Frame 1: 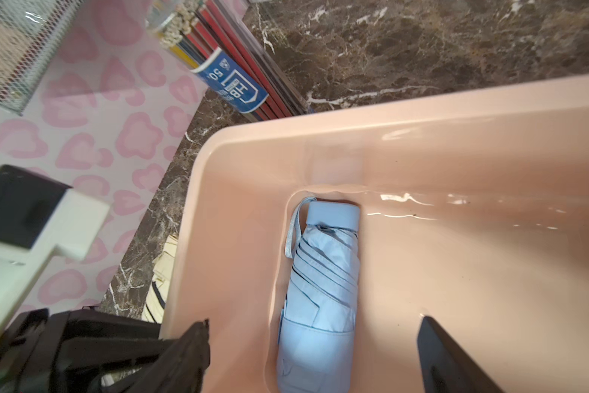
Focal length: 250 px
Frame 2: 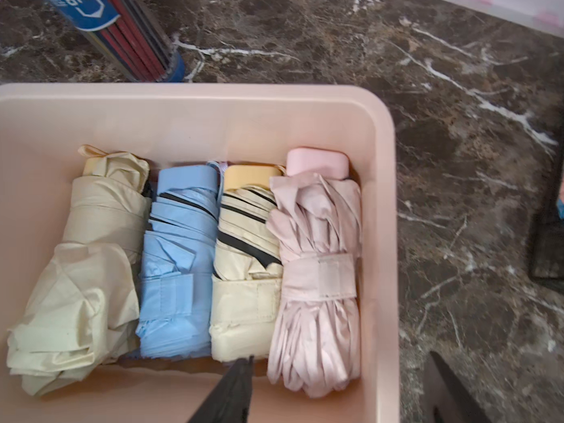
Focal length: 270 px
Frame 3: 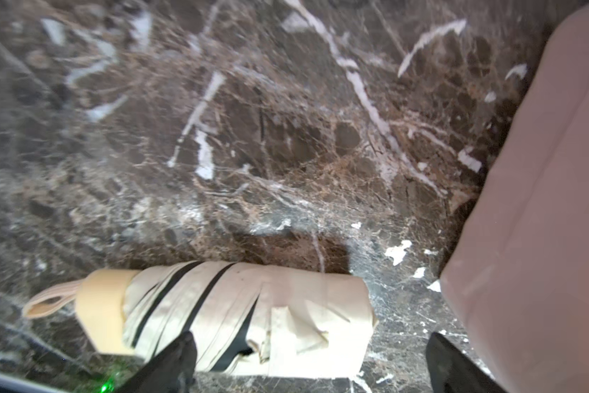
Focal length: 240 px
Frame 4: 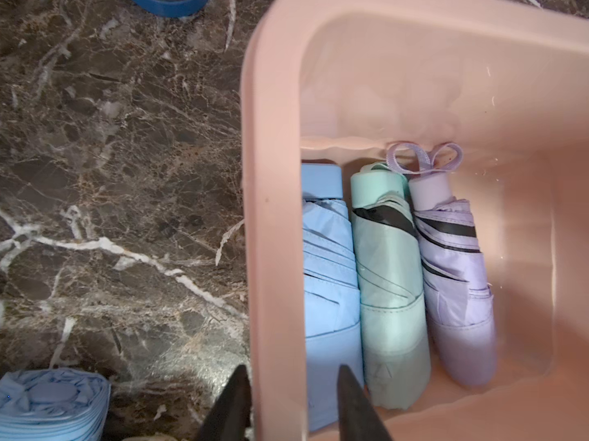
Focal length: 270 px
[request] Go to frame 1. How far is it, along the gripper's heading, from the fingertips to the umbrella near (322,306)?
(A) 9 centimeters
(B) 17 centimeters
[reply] A
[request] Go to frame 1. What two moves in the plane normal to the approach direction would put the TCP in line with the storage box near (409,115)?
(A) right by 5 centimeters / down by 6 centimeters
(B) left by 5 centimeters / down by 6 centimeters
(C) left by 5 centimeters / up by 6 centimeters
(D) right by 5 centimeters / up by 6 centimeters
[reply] D
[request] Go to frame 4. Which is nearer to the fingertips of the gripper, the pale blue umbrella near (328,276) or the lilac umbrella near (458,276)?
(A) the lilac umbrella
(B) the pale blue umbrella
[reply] B
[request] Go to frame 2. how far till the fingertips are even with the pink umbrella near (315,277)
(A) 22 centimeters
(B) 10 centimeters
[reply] B
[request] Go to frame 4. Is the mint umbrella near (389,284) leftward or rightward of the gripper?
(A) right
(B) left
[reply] A
